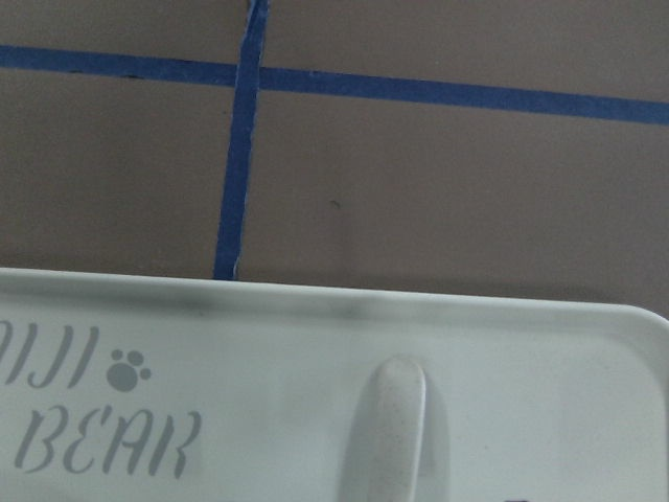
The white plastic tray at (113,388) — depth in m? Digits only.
0.180
